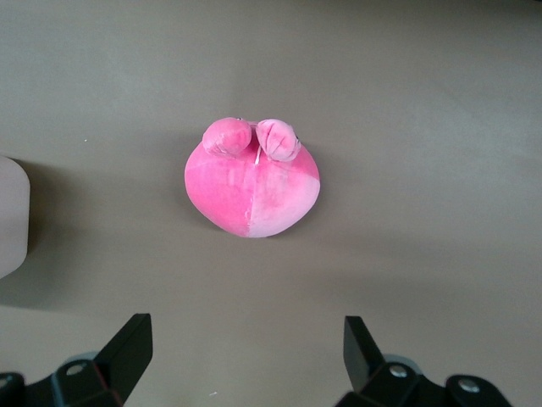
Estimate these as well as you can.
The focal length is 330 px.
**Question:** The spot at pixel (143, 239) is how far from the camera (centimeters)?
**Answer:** 54.7 cm

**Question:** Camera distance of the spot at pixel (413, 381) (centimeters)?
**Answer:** 10.1 cm

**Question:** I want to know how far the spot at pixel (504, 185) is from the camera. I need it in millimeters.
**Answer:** 532 mm

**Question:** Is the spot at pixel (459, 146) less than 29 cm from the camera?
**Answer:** No

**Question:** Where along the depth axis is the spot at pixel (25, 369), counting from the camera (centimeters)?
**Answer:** 58.7 cm

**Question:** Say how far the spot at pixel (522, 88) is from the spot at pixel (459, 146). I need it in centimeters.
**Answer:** 12.7 cm

